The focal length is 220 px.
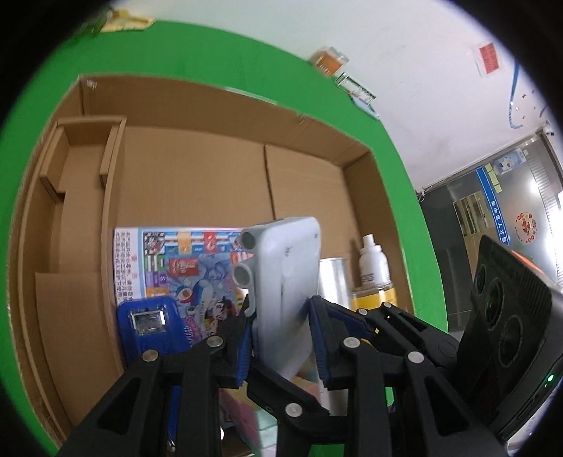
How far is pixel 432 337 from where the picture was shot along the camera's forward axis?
0.111 meters

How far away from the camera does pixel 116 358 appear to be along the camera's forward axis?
0.093 meters

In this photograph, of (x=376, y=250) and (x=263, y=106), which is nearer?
(x=263, y=106)

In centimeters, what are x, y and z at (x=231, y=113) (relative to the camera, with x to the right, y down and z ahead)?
(-6.3, -15.7, 22.3)

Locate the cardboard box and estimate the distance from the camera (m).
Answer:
(197, 172), 0.229 m

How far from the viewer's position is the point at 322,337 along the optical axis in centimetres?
8.6

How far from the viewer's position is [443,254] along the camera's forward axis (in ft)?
6.211

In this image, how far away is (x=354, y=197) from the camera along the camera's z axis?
376 mm

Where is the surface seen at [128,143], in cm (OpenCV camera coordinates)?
(-18.0, -11.5, 18.4)

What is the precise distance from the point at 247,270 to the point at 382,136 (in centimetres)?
80.2

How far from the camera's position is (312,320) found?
0.107 m

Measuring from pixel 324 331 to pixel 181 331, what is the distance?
0.347 ft

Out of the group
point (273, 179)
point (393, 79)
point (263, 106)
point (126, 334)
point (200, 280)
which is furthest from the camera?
point (393, 79)

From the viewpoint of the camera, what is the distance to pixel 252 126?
25.5 centimetres

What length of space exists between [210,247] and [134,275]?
0.229 feet

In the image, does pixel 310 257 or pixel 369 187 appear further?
pixel 369 187

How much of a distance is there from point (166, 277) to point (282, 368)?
0.109 meters

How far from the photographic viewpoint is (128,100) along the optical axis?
5.87 inches
